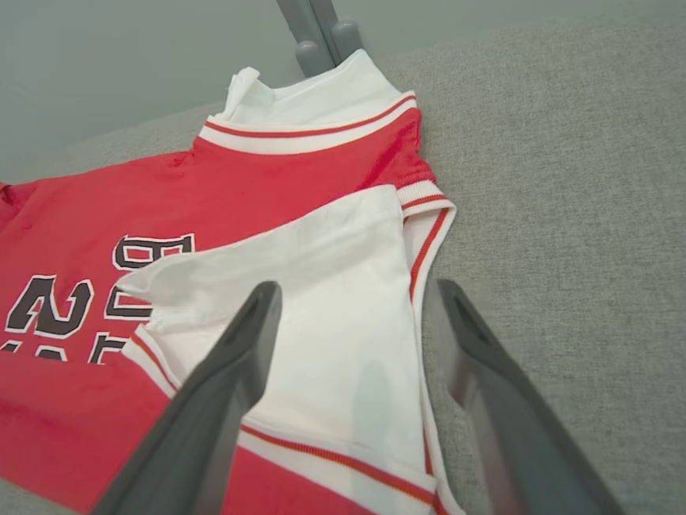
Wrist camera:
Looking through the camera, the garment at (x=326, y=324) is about 16.9 centimeters away.
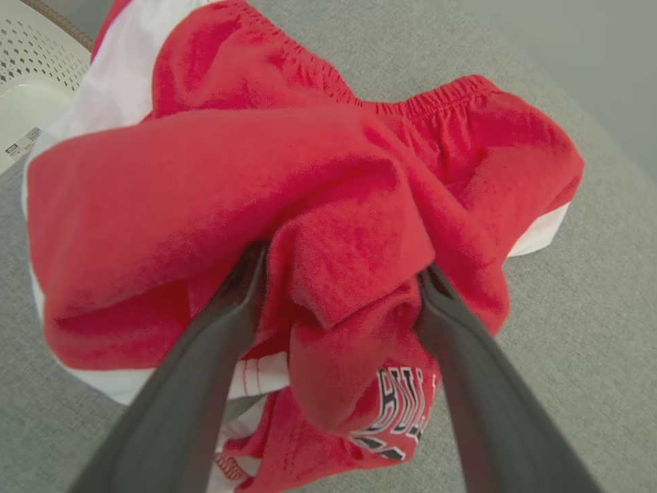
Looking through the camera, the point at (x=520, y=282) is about 17.6 centimeters away.
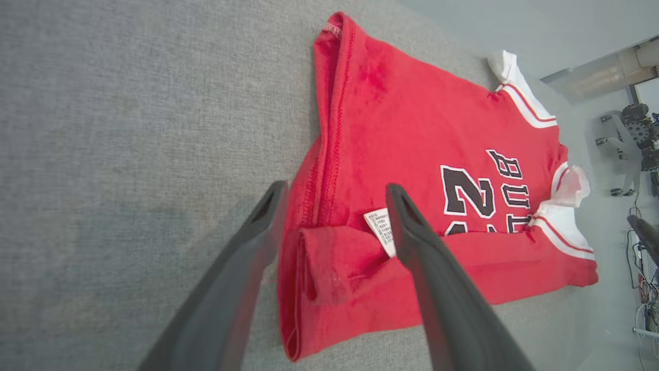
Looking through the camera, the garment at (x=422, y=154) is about 20.7 centimeters away.
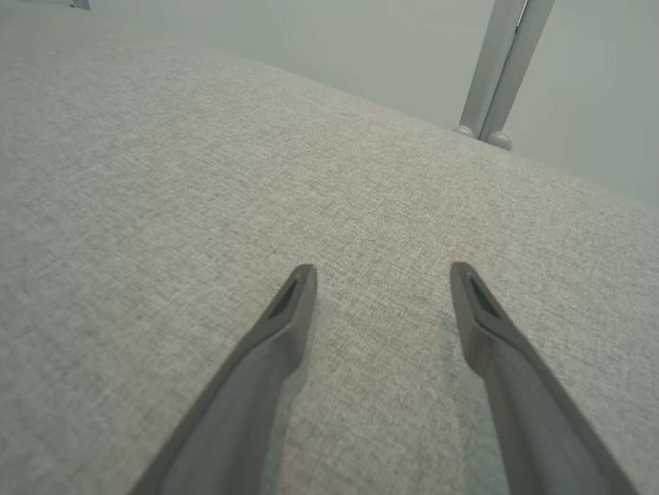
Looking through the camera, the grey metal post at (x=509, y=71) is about 44.0 centimeters away.
